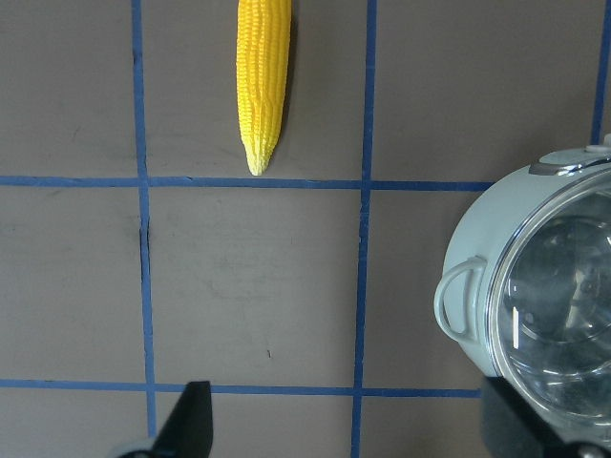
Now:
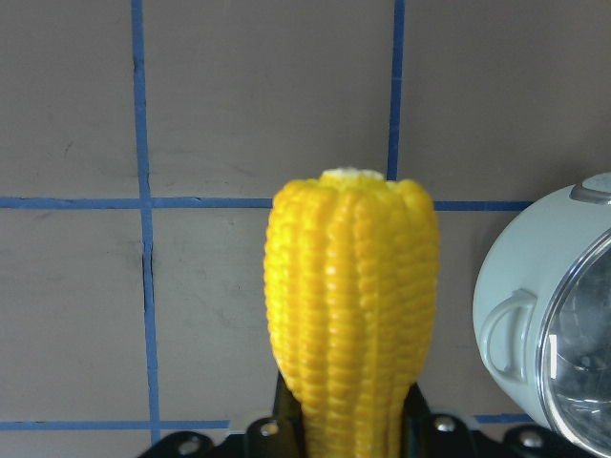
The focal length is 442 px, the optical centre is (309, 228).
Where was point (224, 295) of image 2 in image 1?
[213, 267]
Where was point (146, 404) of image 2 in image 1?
[142, 367]
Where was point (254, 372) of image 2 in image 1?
[240, 341]
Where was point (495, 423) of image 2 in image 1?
[472, 398]
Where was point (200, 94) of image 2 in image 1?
[191, 84]
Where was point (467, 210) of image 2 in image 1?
[439, 190]
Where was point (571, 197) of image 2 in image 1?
[530, 171]
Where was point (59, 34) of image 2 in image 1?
[69, 32]
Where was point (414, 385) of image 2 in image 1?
on the gripper
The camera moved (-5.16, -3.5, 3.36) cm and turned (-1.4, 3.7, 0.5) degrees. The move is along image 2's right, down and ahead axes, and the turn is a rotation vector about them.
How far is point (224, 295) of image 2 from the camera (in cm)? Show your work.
Same point in image 1: (213, 267)
Lens distortion: small
Corrected for the turn = (213, 267) rotated by (1.4, -3.7, -0.5) degrees = (183, 258)
Shift in x = 183 - 224 = -41 px
Pixels from centre = 183 - 309 = -126 px
Depth = (focal length · move right - pixels from centre · move ahead) / shift = (442 · (-5.16) - (-126) · 3.36) / (-41) = (-2280.72 - (-423.36)) / (-41) = -1857.36 / (-41) = 45.3 cm
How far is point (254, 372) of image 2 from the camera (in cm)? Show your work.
Same point in image 1: (240, 341)
Lens distortion: small
Corrected for the turn = (240, 341) rotated by (1.4, -3.7, -0.5) degrees = (212, 332)
Shift in x = 212 - 254 = -42 px
Pixels from centre = 212 - 309 = -97 px
Depth = (focal length · move right - pixels from centre · move ahead) / shift = (442 · (-5.16) - (-97) · 3.36) / (-42) = (-2280.72 - (-325.92)) / (-42) = -1954.8 / (-42) = 46.5 cm
